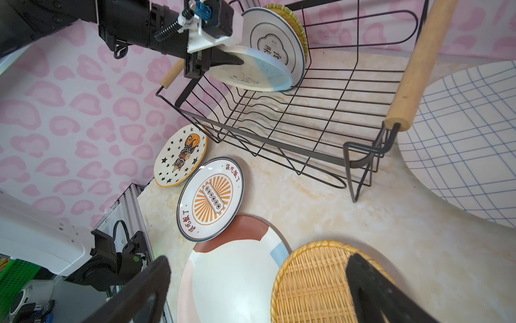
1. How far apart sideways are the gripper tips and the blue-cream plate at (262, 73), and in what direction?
right by 0.6 inches
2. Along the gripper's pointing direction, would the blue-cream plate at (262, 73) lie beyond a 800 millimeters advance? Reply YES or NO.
NO
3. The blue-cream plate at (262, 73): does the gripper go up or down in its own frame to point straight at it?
up
